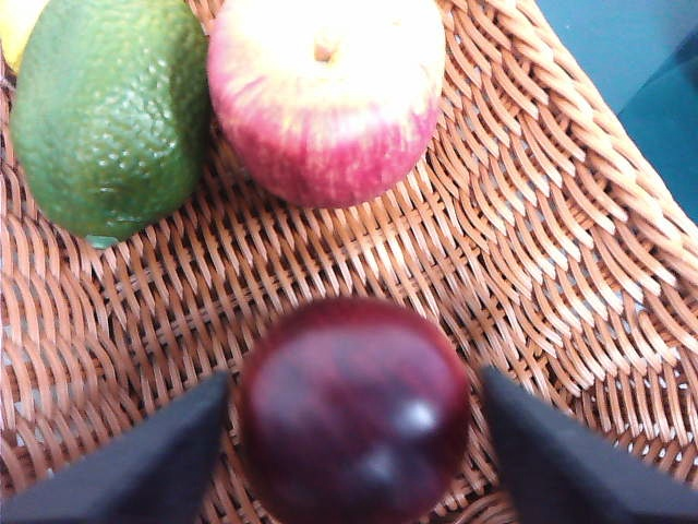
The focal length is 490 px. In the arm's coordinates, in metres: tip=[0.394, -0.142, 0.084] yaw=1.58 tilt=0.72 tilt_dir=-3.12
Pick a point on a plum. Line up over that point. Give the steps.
Plum: pixel (354, 419)
Spot straight below the gripper: (361, 381)
Offset right in the picture ≈ -0.001 m
Offset up in the picture ≈ -0.010 m
Picture right, in the arm's axes = (cos(yaw), sin(yaw)) = (cos(1.58), sin(1.58)) = (-0.009, 1.000)
Picture up, in the arm's axes = (-sin(yaw), cos(yaw)) = (-1.000, -0.009)
Move = offset right × picture right + offset up × picture up = -0.001 × (-0.009, 1.000) + (-0.010) × (-1.000, -0.009) = (0.010, -0.001) m
Target = tip + move = (0.394, -0.142) + (0.010, -0.001) = (0.404, -0.143) m
Length of the move = √(0.010² + (-0.001)²) = 0.010 m
Lined up to begin with (within 0.02 m)? 0.010 < 0.02, so yes
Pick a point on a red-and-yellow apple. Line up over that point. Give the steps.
Red-and-yellow apple: pixel (328, 98)
Spot straight below the gripper: (361, 381)
Offset right in the picture ≈ -0.007 m
Offset up in the picture ≈ 0.067 m
Picture right, in the arm's axes = (cos(yaw), sin(yaw)) = (cos(1.58), sin(1.58)) = (-0.009, 1.000)
Picture up, in the arm's axes = (-sin(yaw), cos(yaw)) = (-1.000, -0.009)
Move = offset right × picture right + offset up × picture up = -0.007 × (-0.009, 1.000) + 0.067 × (-1.000, -0.009) = (-0.067, -0.008) m
Target = tip + move = (0.394, -0.142) + (-0.067, -0.008) = (0.327, -0.150) m
Length of the move = √((-0.067)² + (-0.008)²) = 0.067 m
Lined up to begin with (within 0.02 m)? 0.067 ≥ 0.02, so no
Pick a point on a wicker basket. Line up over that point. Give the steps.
Wicker basket: pixel (545, 274)
Spot straight below the gripper: (361, 381)
Offset right in the picture ≈ 0.060 m
Offset up in the picture ≈ 0.037 m
Picture right, in the arm's axes = (cos(yaw), sin(yaw)) = (cos(1.58), sin(1.58)) = (-0.009, 1.000)
Picture up, in the arm's axes = (-sin(yaw), cos(yaw)) = (-1.000, -0.009)
Move = offset right × picture right + offset up × picture up = 0.060 × (-0.009, 1.000) + 0.037 × (-1.000, -0.009) = (-0.038, 0.060) m
Target = tip + move = (0.394, -0.142) + (-0.038, 0.060) = (0.356, -0.082) m
Length of the move = √((-0.038)² + 0.060²) = 0.071 m
Lined up to begin with (within 0.02 m)? 0.071 ≥ 0.02, so no
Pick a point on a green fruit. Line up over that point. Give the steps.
Green fruit: pixel (110, 115)
Spot straight below the gripper: (361, 381)
Offset right in the picture ≈ -0.068 m
Offset up in the picture ≈ 0.071 m
Picture right, in the arm's axes = (cos(yaw), sin(yaw)) = (cos(1.58), sin(1.58)) = (-0.009, 1.000)
Picture up, in the arm's axes = (-sin(yaw), cos(yaw)) = (-1.000, -0.009)
Move = offset right × picture right + offset up × picture up = -0.068 × (-0.009, 1.000) + 0.071 × (-1.000, -0.009) = (-0.070, -0.069) m
Target = tip + move = (0.394, -0.142) + (-0.070, -0.069) = (0.324, -0.211) m
Length of the move = √((-0.070)² + (-0.069)²) = 0.098 m
Lined up to begin with (within 0.02 m)? 0.098 ≥ 0.02, so no
